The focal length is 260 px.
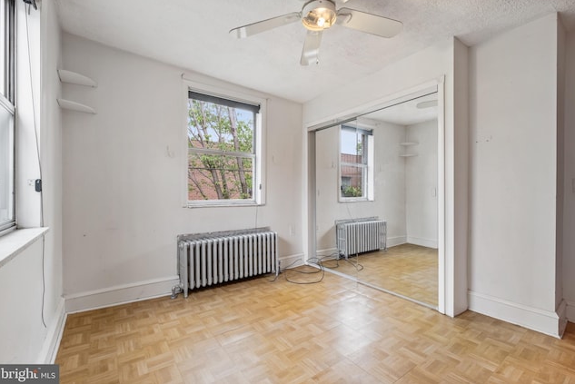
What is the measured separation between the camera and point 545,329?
2.10 m

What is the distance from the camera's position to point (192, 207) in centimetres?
312

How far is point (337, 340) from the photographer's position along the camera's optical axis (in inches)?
79.2

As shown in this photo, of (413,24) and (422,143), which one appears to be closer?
(413,24)

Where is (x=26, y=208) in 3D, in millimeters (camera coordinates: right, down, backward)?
(-1559, 97, -1576)

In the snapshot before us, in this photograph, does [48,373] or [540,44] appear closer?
[48,373]

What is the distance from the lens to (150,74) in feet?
9.33

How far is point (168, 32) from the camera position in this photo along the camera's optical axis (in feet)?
7.67

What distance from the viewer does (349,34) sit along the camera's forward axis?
2.36 m

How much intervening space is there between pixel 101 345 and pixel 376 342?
2.03 m

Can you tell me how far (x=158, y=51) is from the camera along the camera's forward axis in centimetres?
266

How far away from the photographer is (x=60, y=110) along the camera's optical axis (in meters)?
2.36

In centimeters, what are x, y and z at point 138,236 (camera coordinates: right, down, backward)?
(-157, 47, -278)

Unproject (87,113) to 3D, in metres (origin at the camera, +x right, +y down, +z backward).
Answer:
(-1.90, -0.75, -2.51)

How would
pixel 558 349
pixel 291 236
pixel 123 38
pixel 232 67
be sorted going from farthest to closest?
pixel 291 236 → pixel 232 67 → pixel 123 38 → pixel 558 349

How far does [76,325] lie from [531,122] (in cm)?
416

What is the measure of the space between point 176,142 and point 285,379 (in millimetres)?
2531

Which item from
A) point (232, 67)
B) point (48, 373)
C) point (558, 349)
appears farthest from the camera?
point (232, 67)

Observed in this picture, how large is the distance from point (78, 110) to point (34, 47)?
93 cm

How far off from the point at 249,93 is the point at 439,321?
3.31 meters

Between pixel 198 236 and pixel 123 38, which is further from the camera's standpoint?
pixel 198 236

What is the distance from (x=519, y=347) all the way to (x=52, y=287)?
3.49 m

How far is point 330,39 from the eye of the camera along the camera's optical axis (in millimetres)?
2431
